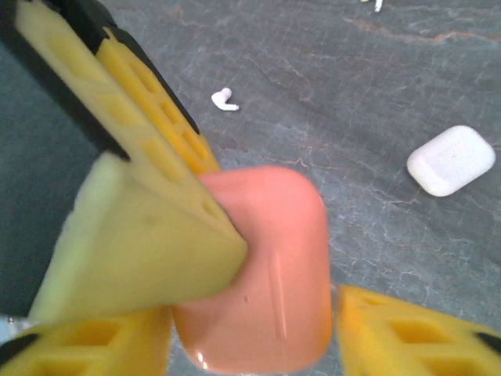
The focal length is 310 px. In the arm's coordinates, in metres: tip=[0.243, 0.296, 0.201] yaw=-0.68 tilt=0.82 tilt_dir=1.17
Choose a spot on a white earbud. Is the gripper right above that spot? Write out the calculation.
White earbud: pixel (225, 99)
Going straight down, the gripper lands at: (254, 300)
Offset right in the image ≈ -0.083 m
Offset up in the image ≈ 0.198 m
Image right, in the arm's axes = (cos(yaw), sin(yaw)) = (cos(-0.68), sin(-0.68)) = (0.778, -0.629)
Image up, in the arm's axes = (-sin(yaw), cos(yaw)) = (0.629, 0.778)
Move = offset right * image right + offset up * image up = -0.083 * (0.778, -0.629) + 0.198 * (0.629, 0.778) = (0.060, 0.206) m
New position = tip + move = (0.243, 0.296) + (0.060, 0.206) = (0.303, 0.502) m
Length of the move = sqrt(0.060^2 + 0.206^2) = 0.215 m
Lined up (within 0.02 m)? 0.215 >= 0.02, so no
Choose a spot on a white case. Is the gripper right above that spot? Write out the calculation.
White case: pixel (452, 160)
Going straight down, the gripper lands at: (254, 300)
Offset right in the image ≈ 0.116 m
Offset up in the image ≈ 0.099 m
Image right, in the arm's axes = (cos(yaw), sin(yaw)) = (cos(-0.68), sin(-0.68)) = (0.778, -0.629)
Image up, in the arm's axes = (-sin(yaw), cos(yaw)) = (0.629, 0.778)
Move = offset right * image right + offset up * image up = 0.116 * (0.778, -0.629) + 0.099 * (0.629, 0.778) = (0.153, 0.004) m
New position = tip + move = (0.243, 0.296) + (0.153, 0.004) = (0.396, 0.300) m
Length of the move = sqrt(0.153^2 + 0.004^2) = 0.153 m
Lined up (within 0.02 m)? 0.153 >= 0.02, so no
